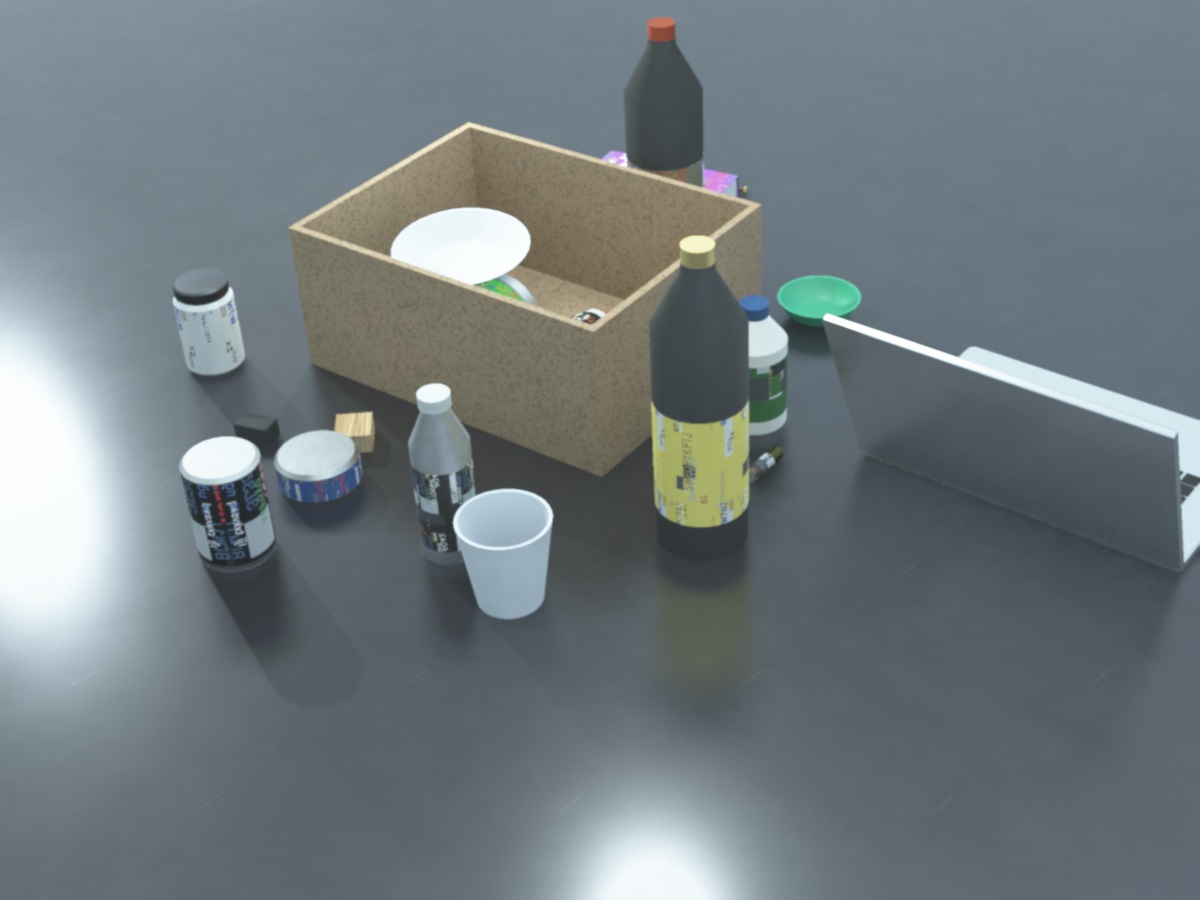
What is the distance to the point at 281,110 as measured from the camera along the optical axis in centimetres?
253.0

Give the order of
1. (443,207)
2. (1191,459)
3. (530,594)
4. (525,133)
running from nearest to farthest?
(530,594), (1191,459), (443,207), (525,133)

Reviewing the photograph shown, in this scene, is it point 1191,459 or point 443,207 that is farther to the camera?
point 443,207

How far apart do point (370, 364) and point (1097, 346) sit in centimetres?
78.8

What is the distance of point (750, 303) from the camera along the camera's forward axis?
176.3 centimetres

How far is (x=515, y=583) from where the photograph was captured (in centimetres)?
156.8

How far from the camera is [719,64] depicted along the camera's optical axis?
2590mm

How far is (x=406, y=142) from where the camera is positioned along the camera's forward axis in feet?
7.952

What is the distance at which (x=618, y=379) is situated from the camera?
173.6 centimetres

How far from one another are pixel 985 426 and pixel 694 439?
0.870 ft

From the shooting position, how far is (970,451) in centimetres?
165.0

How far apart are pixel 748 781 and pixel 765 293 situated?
2.535ft

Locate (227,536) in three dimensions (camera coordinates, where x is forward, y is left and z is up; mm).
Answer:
(1643, 346, -80)

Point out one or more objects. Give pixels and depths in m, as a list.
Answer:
- can (228, 504): 1.623 m

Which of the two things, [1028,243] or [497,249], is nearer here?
[497,249]

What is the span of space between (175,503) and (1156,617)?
3.089ft

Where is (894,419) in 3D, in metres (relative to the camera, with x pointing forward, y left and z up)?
(1.685, -0.280, 0.029)

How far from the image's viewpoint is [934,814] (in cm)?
138.4
